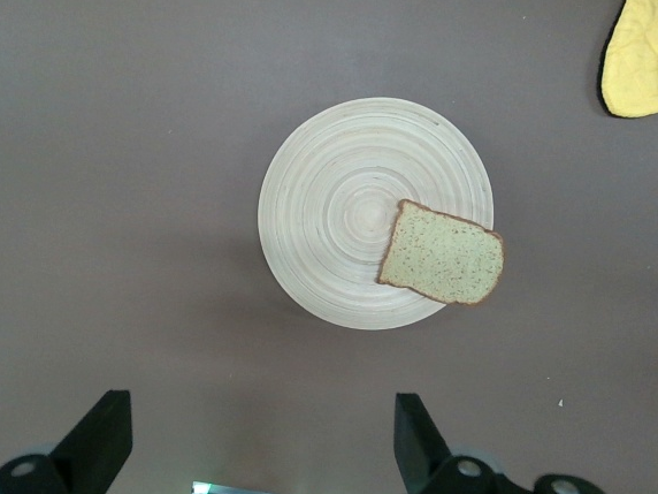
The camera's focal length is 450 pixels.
Would a ruler show the bread as wider than 9 cm?
=> Yes
What's the camera's distance to the plate in centimetres? Use a full sentence.
=> Along the camera's viewing axis, the plate is 59.7 cm out.
Depth reading at the bread in centimetres? Use a full sentence.
=> The distance from the camera to the bread comes out to 55.9 cm.
